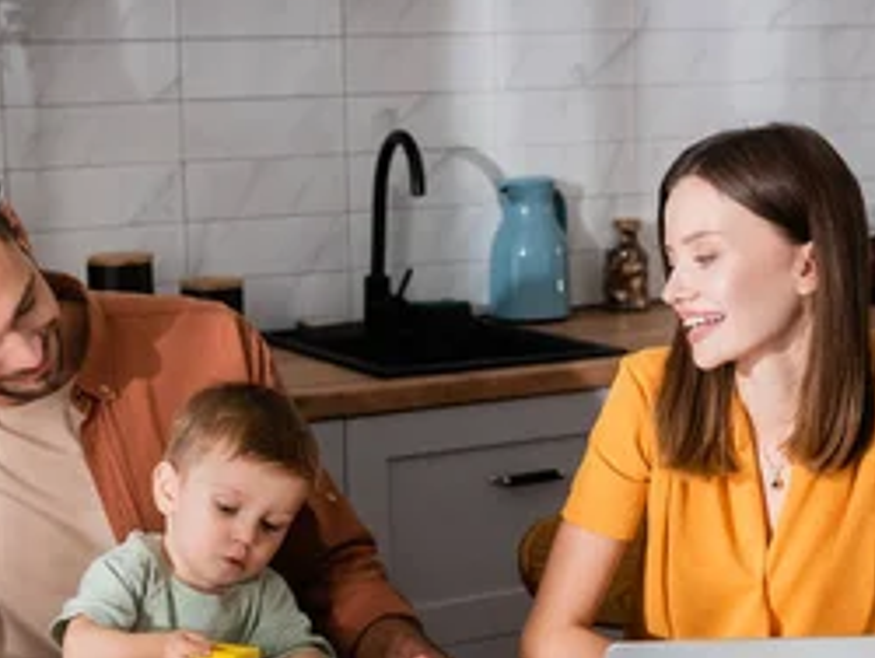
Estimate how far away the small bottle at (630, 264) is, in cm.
383.8
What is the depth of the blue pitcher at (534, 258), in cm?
369.5
